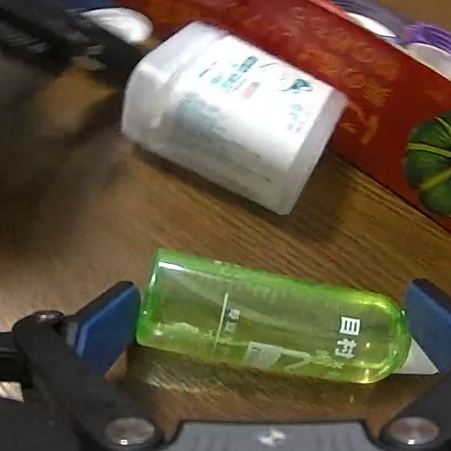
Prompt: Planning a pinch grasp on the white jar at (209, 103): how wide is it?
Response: 8 cm

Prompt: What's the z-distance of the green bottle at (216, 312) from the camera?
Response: 12 cm

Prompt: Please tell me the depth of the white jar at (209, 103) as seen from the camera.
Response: 18 cm

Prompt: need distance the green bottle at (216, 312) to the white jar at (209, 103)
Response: 9 cm

